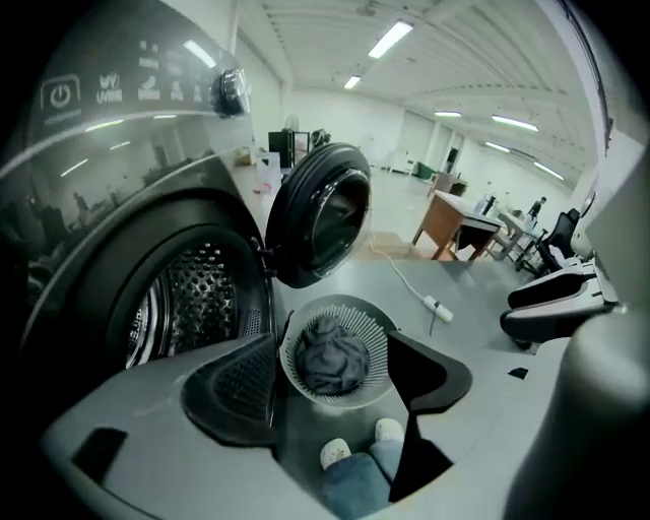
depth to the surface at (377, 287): 0.89 m
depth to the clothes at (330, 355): 0.47 m
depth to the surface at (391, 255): 1.28 m
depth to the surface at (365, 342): 0.60 m
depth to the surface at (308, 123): 3.98 m
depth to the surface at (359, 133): 4.37 m
